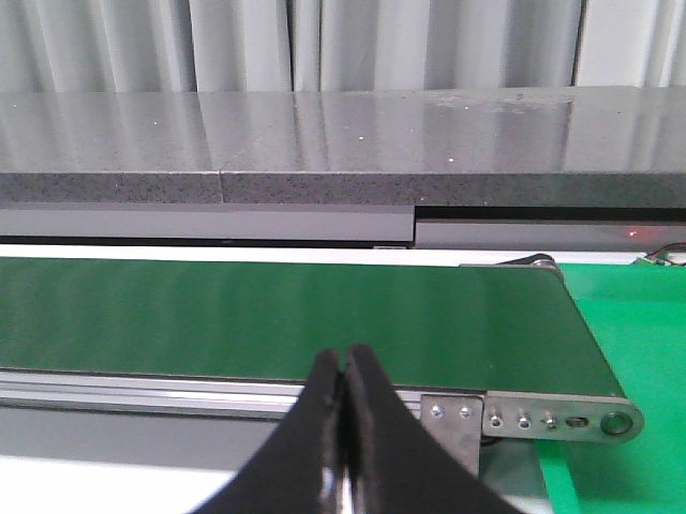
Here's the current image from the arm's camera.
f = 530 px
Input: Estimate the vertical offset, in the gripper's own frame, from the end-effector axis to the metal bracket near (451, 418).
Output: Down 124 mm.
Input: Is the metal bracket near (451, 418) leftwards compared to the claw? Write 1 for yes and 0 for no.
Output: 0
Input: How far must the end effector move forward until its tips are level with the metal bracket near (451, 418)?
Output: 146 mm.
